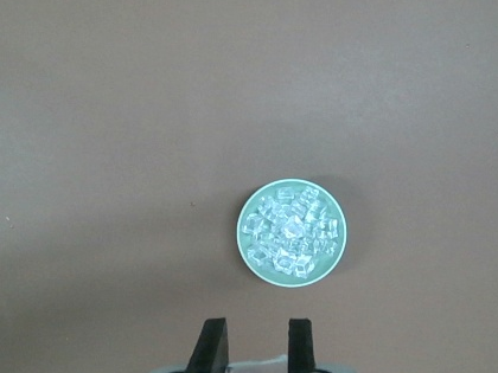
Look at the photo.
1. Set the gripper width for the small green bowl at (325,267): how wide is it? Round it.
13 cm.
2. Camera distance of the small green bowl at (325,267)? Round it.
57 cm.
